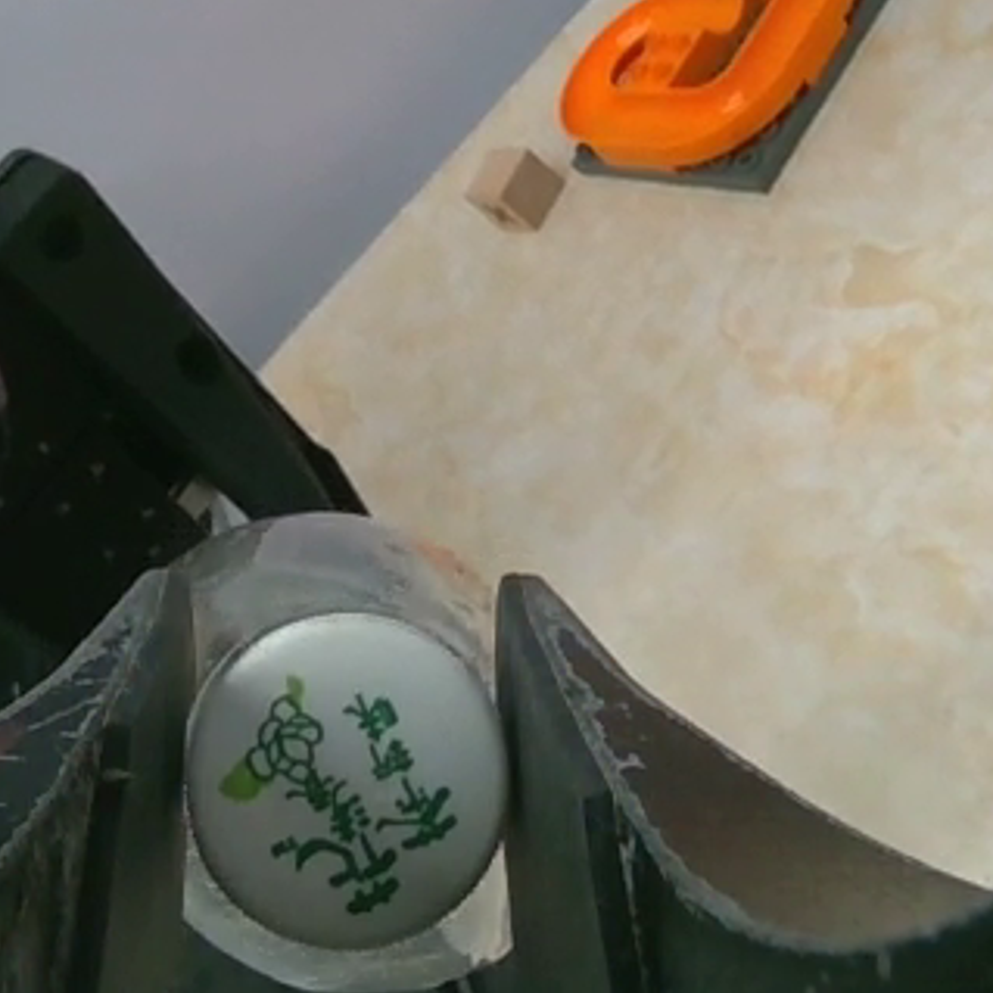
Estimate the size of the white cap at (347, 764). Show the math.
Actual size ≈ 3.0 cm
Edge pixels: (347, 614), (347, 947)
Size in the image = 947 - 614 = 333 px
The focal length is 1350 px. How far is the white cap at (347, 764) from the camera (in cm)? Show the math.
Depth = focal length × actual size / size in the image = 1350 × 3.0 / 333 = 12.2 cm
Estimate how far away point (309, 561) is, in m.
0.145
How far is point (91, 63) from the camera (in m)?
0.750
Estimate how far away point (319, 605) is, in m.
0.126
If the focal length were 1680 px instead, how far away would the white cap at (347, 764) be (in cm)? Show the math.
Depth = focal length × actual size / size in the image = 1680 × 3.0 / 333 = 15.1 cm
